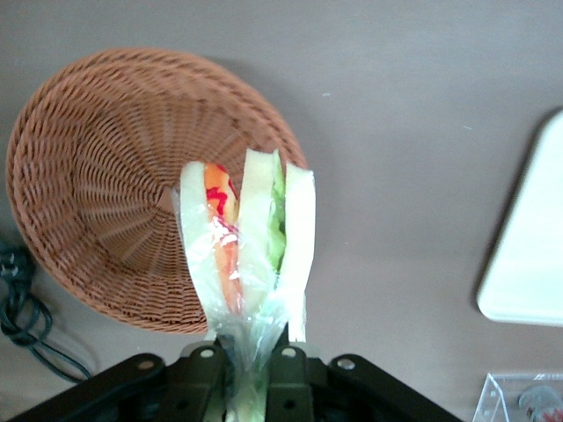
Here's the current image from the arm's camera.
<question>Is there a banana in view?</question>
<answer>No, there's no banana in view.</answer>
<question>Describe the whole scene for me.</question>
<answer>The view looks down on a plain grey surface with a round brown wicker basket at the upper left and a sandwich in clear wrap held by black gripper jaws at the bottom. A dark cable lies at the left edge, and a white object with rounded corners is partly visible on the right. At the bottom right corner there's part of a clear container with something inside.</answer>
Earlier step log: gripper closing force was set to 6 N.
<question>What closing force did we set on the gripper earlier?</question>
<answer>The gripper closing force was set to 6 N.</answer>
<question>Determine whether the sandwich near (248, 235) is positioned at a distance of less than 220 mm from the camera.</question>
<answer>Yep</answer>
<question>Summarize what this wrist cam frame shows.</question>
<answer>A black gripper is holding a plastic-wrapped sandwich over a grey surface, next to a round woven basket.</answer>
